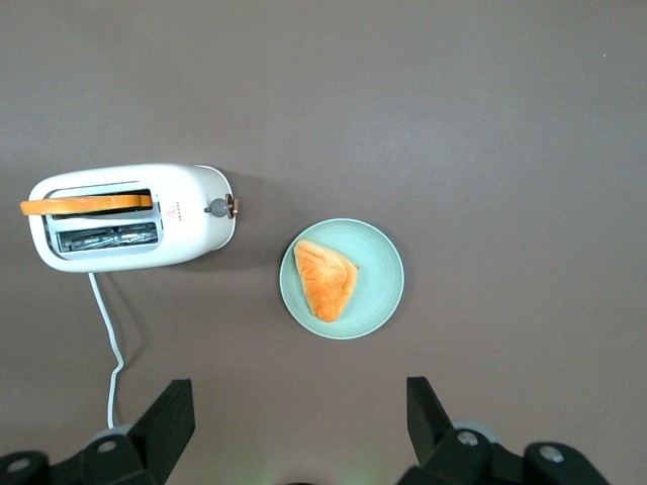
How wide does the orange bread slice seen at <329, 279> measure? 9.5 cm
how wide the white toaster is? 12.7 cm
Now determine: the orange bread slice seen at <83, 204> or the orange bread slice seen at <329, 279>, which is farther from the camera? the orange bread slice seen at <329, 279>
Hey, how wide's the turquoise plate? 20.1 cm
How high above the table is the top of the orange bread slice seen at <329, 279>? 4.9 cm
